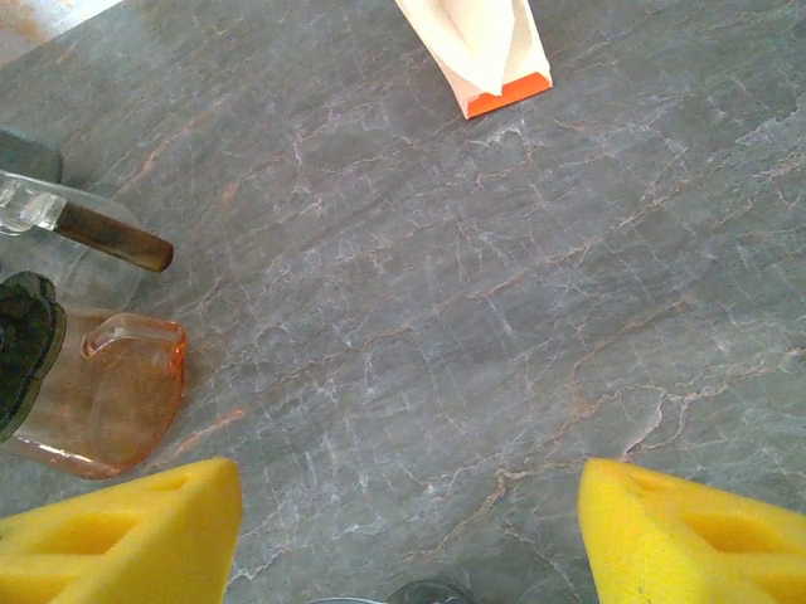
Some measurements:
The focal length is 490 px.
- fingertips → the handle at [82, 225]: 28.0cm
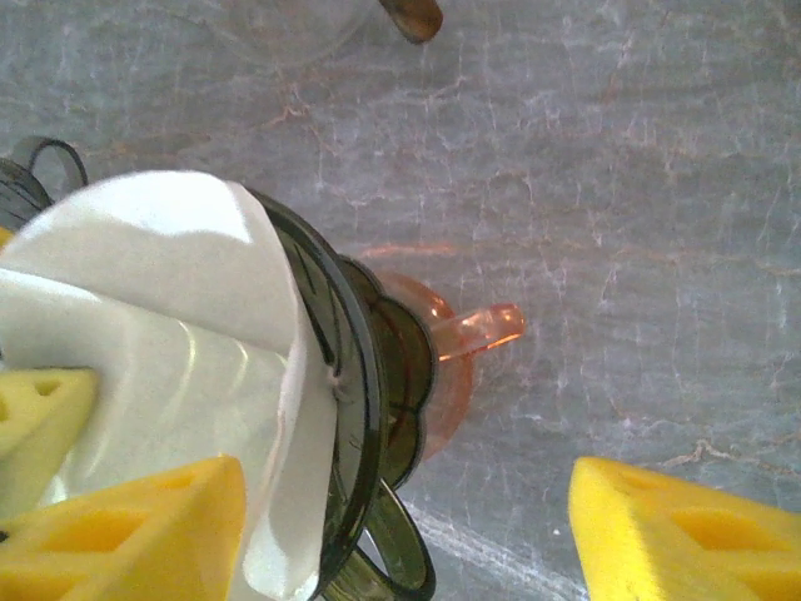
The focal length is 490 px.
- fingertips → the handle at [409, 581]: 4.3cm
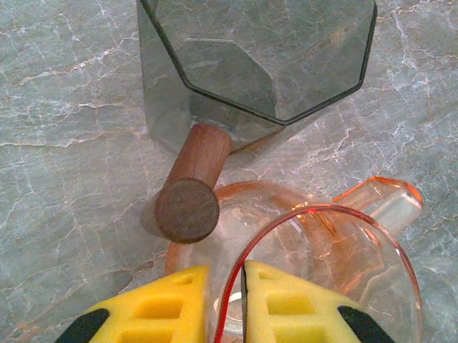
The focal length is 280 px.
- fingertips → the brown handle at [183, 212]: 3.0cm
